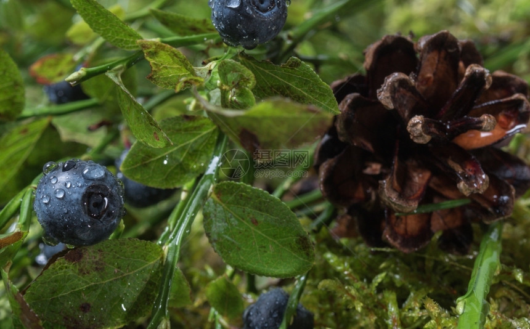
distance camera to the blueberry seen at (78, 202) ... 0.072 m
the berry stem seen at (137, 56) distance to camera ... 0.081 m
viewer distance to the green leaf seen at (273, 124) ... 0.062 m
